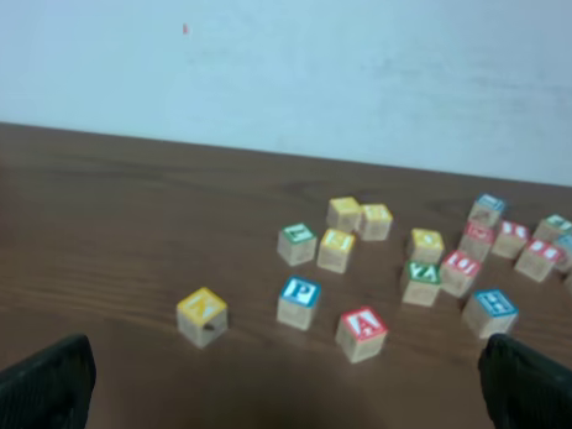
So how far away from us is the spot at column 530, row 380 in this picture?
A) 7.4 cm
B) 4.7 cm
A

So how far away from us is the spot at column 77, row 174 in this picture?
A) 53.5 cm
B) 25.2 cm
A

So how far away from us is the spot at column 352, row 395 in this picture?
A) 72.3 cm
B) 31.2 cm
C) 47.5 cm
D) 20.5 cm
B

So how far away from us is the spot at column 413, row 406 in this picture?
A) 30.9 cm
B) 18.0 cm
C) 10.5 cm
A

So how far away from us is the spot at column 89, row 111 in this picture?
A) 62.0 cm
B) 128.2 cm
A

So how far away from us is the spot at column 350, row 177 in this picture?
A) 13.6 cm
B) 58.8 cm
C) 28.3 cm
B

I want to know how far the spot at column 132, row 71 is from the camera.
A) 108.4 cm
B) 57.7 cm
B

